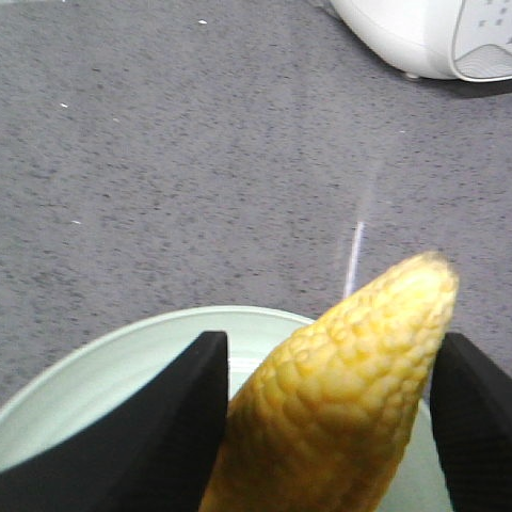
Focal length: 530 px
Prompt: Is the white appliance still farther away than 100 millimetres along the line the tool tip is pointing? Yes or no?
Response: yes

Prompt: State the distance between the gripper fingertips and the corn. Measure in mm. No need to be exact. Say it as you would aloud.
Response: eighteen millimetres

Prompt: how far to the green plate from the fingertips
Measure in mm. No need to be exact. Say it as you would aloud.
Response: one hundred forty-five millimetres

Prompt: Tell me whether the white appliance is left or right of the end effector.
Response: right

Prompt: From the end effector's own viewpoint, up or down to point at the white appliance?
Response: up

